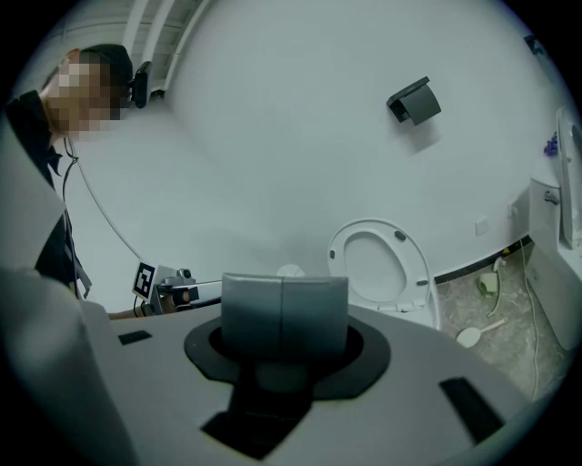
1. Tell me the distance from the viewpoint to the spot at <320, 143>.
60.6 cm
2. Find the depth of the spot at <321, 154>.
63.3 cm
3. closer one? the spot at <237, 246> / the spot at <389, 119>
the spot at <389, 119>
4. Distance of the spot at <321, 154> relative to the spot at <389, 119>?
35.5 cm
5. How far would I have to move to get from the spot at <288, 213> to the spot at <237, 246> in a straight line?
42.1 cm
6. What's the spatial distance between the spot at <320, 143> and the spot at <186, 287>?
74.2 cm
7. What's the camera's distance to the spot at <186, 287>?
16.4 cm
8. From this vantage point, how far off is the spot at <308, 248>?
104.3 cm
